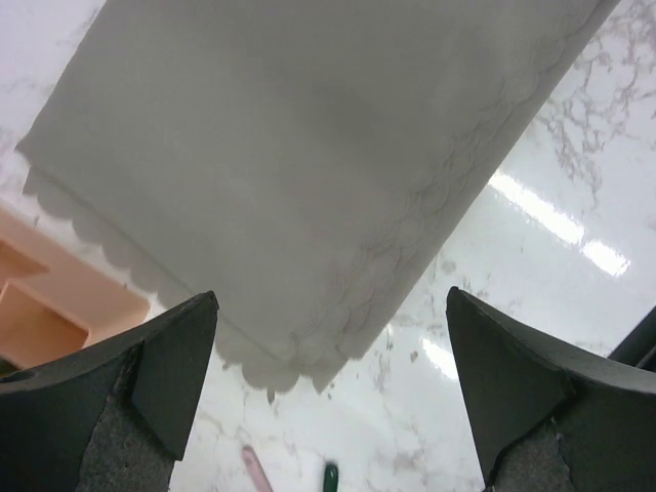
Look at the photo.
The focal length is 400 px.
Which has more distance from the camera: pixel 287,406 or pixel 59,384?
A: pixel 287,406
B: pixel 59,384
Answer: A
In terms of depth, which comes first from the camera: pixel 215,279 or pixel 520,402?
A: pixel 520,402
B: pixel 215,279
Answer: A
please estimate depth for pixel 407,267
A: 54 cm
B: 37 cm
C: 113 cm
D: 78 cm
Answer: B
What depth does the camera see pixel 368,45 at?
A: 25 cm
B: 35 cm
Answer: B
